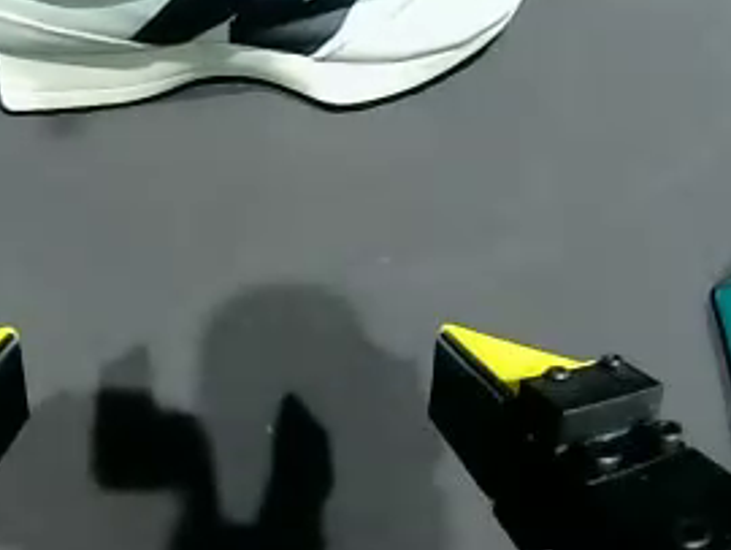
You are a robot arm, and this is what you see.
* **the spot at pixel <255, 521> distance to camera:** 214 mm
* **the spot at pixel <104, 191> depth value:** 226 mm
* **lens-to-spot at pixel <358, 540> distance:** 224 mm
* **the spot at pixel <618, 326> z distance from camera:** 281 mm
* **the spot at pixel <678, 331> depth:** 293 mm
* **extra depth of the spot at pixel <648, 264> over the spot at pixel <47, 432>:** 99 mm
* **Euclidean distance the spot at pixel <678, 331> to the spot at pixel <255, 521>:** 238 mm
